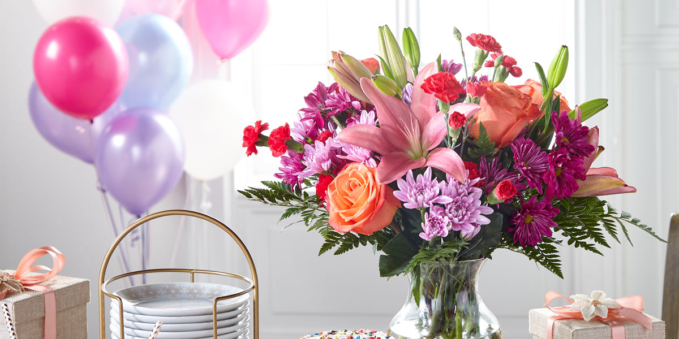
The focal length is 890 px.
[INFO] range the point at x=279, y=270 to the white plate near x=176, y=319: 1.60 metres
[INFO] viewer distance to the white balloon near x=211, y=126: 2.42 metres
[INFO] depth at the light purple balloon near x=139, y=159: 2.17 metres
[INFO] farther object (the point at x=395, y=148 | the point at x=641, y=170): The point at x=641, y=170
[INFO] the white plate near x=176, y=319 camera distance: 1.23 metres
